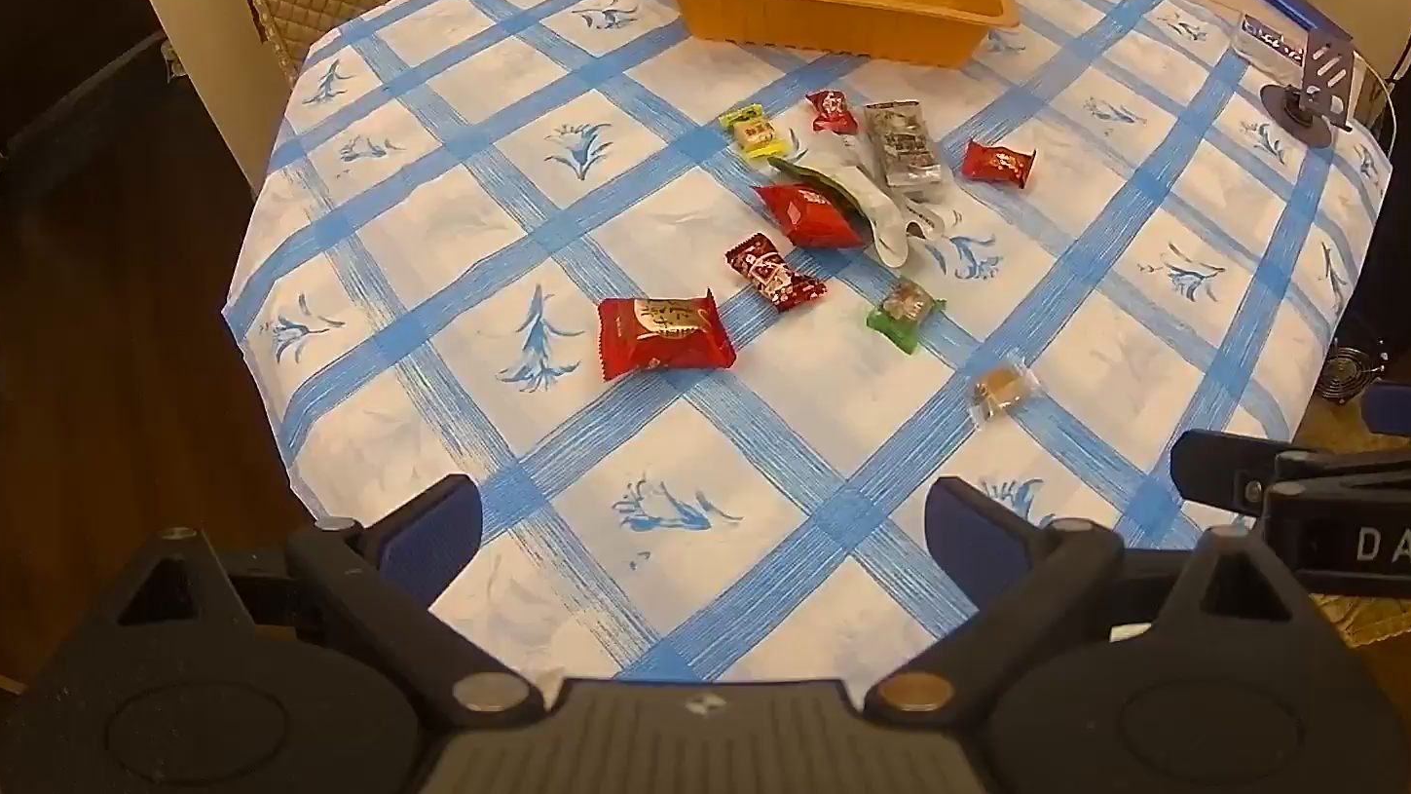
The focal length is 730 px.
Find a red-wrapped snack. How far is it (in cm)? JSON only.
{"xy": [638, 329], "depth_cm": 35.6}
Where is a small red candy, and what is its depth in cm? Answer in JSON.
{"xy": [984, 163], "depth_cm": 44.6}
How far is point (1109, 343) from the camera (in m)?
0.377
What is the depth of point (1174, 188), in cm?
45.1
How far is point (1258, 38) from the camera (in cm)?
53.4
